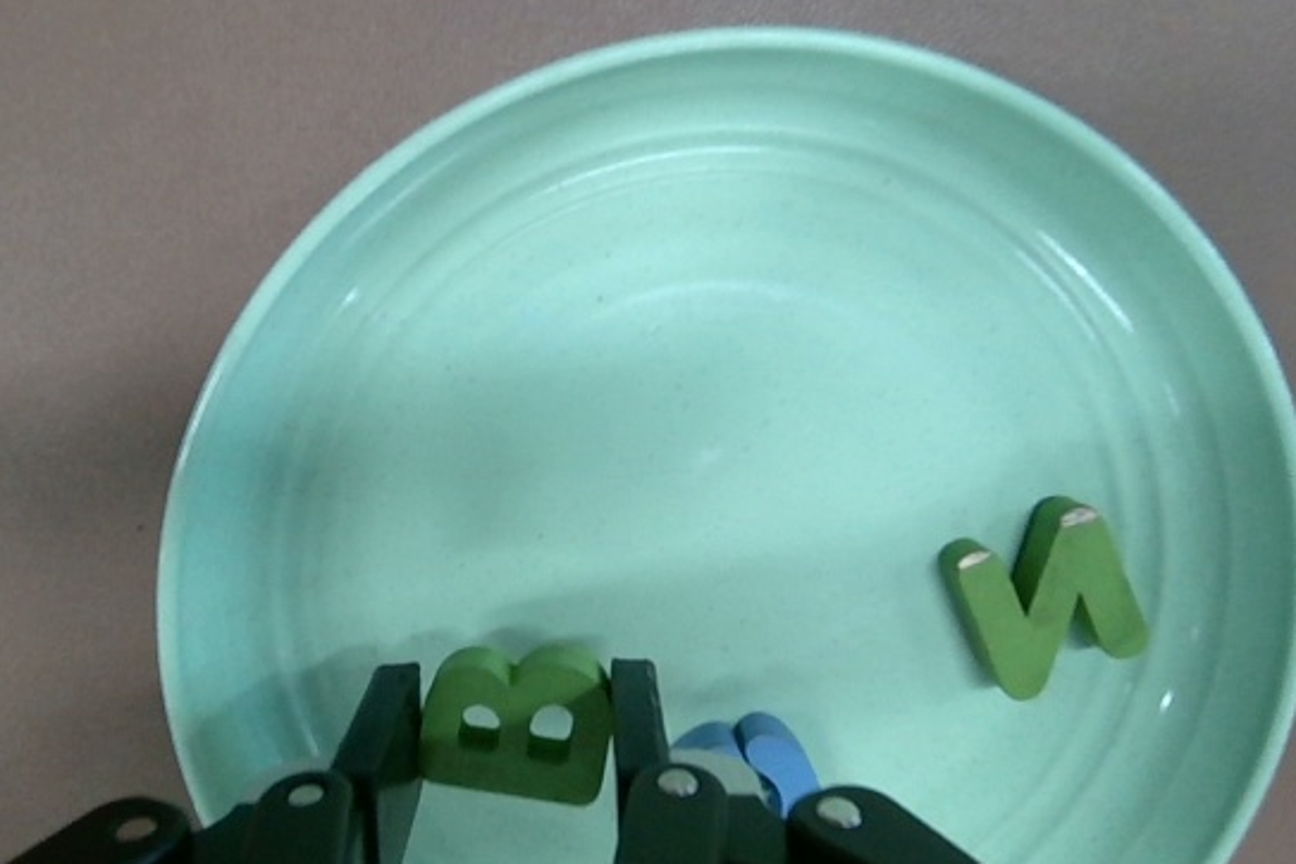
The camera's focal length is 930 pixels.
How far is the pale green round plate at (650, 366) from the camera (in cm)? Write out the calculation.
True span ≈ 12.6 cm
Opposite edges: (718, 716), (814, 32)
Apparent span = √((814 - 718)² + (716 - 32)²) = 691 px
Distance = focal length · true span / apparent span = 930 · 12.6 / 691 = 17.0 cm
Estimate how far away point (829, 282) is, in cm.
16.9
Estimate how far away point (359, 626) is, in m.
0.17
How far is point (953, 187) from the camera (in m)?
0.16
